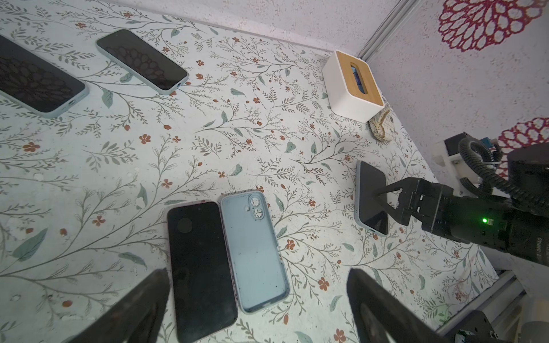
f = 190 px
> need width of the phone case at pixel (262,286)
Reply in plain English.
Just about 7.5 centimetres.
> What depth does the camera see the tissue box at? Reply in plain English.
That's 46.5 centimetres.
